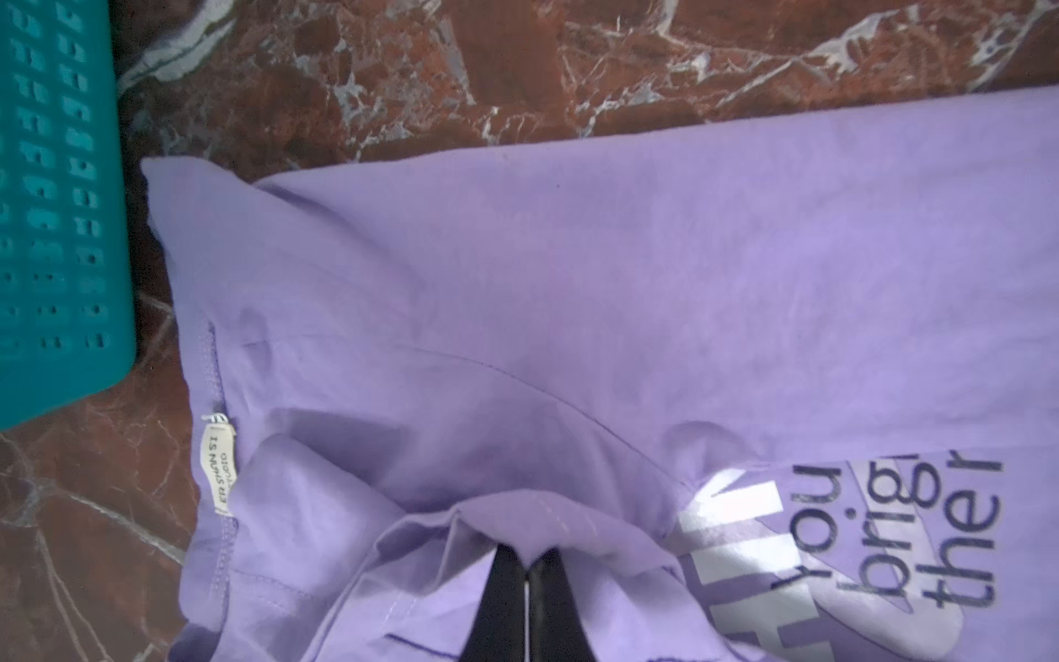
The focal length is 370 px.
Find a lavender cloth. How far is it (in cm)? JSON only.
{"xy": [491, 343], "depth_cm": 13.1}
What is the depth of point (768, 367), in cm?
11.5
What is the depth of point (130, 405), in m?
0.175
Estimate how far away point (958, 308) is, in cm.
10.5
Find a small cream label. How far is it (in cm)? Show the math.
Location: (218, 435)
Edge pixels: (216, 414), (219, 514)
Size in the image = √((219 - 216)² + (514 - 414)²) = 100 px
Actual size ≈ 4.3 cm
Depth = focal length · actual size / size in the image = 370 · 4.3 / 100 = 15.9 cm
